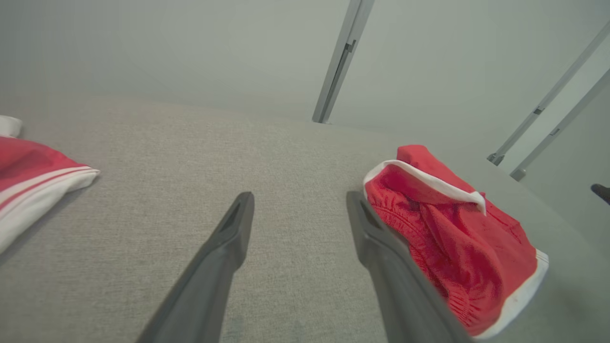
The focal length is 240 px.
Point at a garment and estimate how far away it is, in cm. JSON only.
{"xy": [477, 258], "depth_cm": 20.0}
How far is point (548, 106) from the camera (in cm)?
96.8
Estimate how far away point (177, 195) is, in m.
0.23
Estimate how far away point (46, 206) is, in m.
0.17
